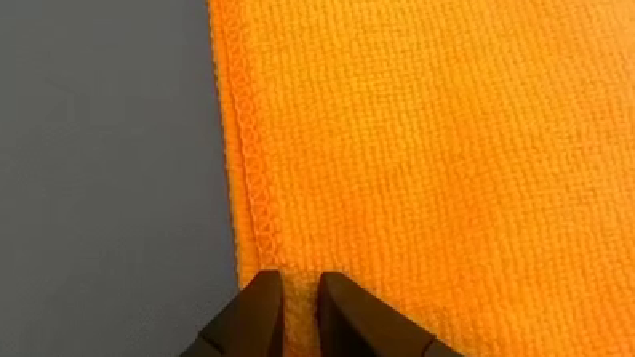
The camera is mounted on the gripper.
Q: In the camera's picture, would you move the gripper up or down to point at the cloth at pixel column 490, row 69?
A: up
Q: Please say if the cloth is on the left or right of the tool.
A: right
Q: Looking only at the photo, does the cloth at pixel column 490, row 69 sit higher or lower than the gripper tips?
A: higher
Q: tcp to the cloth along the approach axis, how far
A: around 1.0 inches
